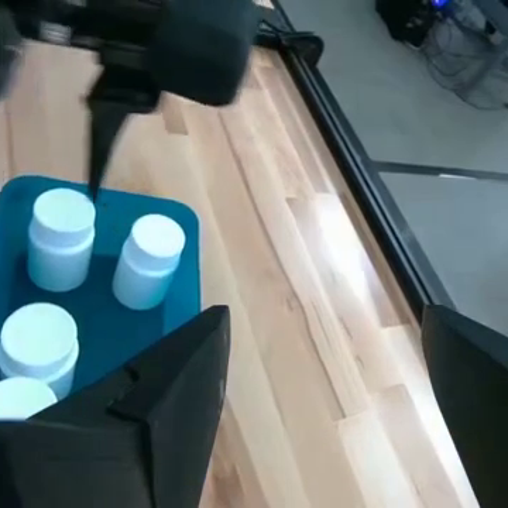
the pill bottle seen at (37, 353) sideways distance from gripper	Left by 141 mm
the round white cap seen at (16, 397) side relative to gripper (left/right)	Left
vertical TCP jog to the pill bottle seen at (37, 353) in wrist frame	Down by 74 mm
